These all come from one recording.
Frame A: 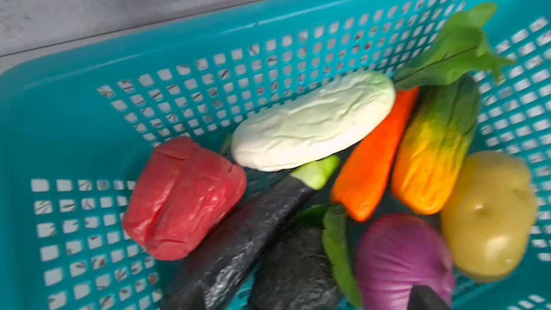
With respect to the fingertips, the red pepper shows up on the left side of the frame.
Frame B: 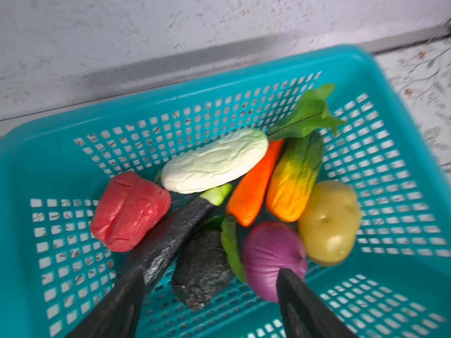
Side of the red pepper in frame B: left.
